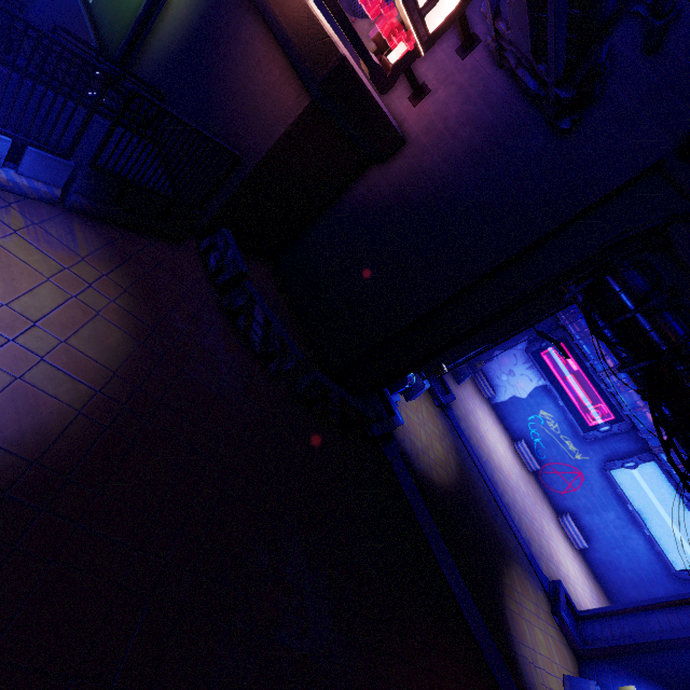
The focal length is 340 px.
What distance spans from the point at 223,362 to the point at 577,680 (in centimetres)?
1655

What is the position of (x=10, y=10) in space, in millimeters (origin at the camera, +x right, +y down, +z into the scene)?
(-4347, -4347, 4480)

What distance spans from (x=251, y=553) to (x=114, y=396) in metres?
3.60

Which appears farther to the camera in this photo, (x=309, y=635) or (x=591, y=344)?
(x=591, y=344)

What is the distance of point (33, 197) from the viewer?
21.2 ft

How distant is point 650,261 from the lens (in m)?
9.48

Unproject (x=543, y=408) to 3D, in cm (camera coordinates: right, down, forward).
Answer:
(1502, 476, 2605)

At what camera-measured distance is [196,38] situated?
9891 mm

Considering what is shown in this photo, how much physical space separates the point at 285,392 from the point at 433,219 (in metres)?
6.11

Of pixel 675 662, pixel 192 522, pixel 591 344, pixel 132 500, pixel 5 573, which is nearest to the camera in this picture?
pixel 5 573

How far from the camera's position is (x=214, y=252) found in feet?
30.6

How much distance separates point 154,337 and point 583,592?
26319 mm

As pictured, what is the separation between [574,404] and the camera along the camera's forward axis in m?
24.5

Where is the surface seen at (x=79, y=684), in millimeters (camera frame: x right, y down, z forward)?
(-2950, 3764, 3830)

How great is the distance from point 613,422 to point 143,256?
27947 mm

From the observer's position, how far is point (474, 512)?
14289 millimetres

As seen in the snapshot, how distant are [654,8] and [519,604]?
17.3 m

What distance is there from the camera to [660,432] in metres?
10.5

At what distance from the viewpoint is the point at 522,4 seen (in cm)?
603

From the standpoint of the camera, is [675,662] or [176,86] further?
[675,662]

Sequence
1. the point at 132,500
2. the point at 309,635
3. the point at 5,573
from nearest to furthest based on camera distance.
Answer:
the point at 5,573
the point at 132,500
the point at 309,635

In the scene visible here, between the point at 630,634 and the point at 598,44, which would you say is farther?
the point at 630,634

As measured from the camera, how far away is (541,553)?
1797cm
